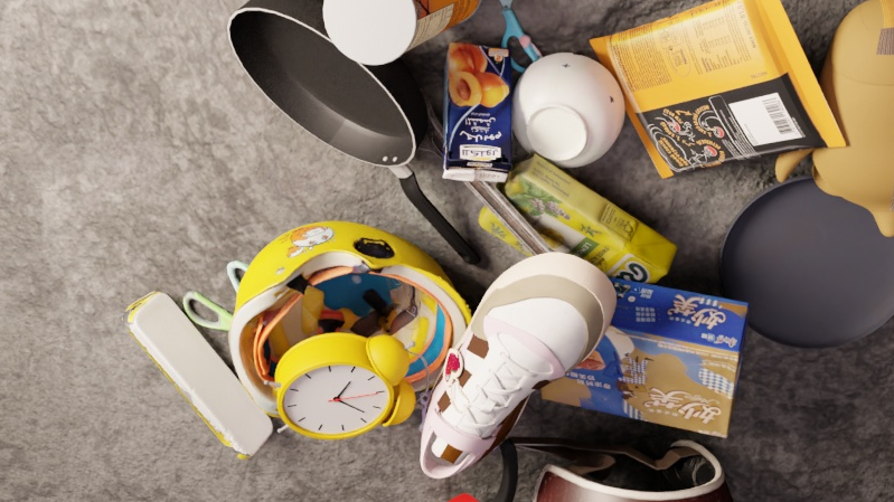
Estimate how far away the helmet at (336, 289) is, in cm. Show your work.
Edge pixels: (231, 317), (470, 317)
Actual span across the line of sight ≈ 24.7 cm
Span in pixels = 470 - 231 = 239 px
Focal length ≈ 1030 px
Distance = focal length × actual span / span in pixels = 1030 × 24.7 / 239 = 106.4 cm
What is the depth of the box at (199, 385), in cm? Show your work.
Edge pixels: (137, 300), (260, 447)
Actual span across the line of sight ≈ 21.6 cm
Span in pixels = √((260 - 137)² + (447 - 300)²) = 192 px
Distance = focal length × actual span / span in pixels = 1030 × 21.6 / 192 = 115.9 cm
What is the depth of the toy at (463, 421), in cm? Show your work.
Edge pixels: (422, 425), (507, 425)
Actual span across the line of sight ≈ 9.7 cm
Span in pixels = 507 - 422 = 85 px
Distance = focal length × actual span / span in pixels = 1030 × 9.7 / 85 = 117.5 cm
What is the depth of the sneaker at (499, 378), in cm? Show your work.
Edge pixels: (419, 465), (607, 277)
Actual span across the line of sight ≈ 24.9 cm
Span in pixels = √((607 - 419)² + (465 - 277)²) = 266 px
Distance = focal length × actual span / span in pixels = 1030 × 24.9 / 266 = 96.4 cm
